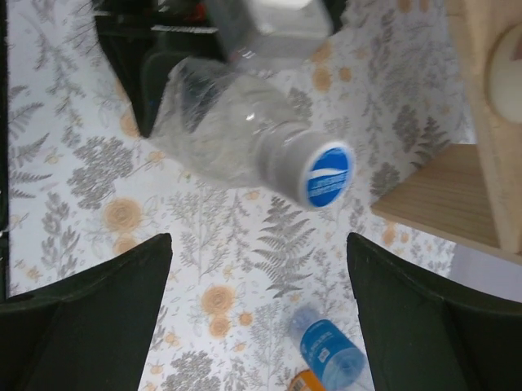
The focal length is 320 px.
[request] To be placed on the cap at (305,164), does the bottle at (338,362) have to go down or up in the frame?
[reply] up
[request] which direction in depth does the cap at (305,164) travel to get to the bottle at (338,362): farther from the camera or closer to it?
[reply] farther
[request] Is the cap at (305,164) too wide to go between the gripper's fingers at their full opening of 40 mm? Reply YES or NO.
[reply] NO
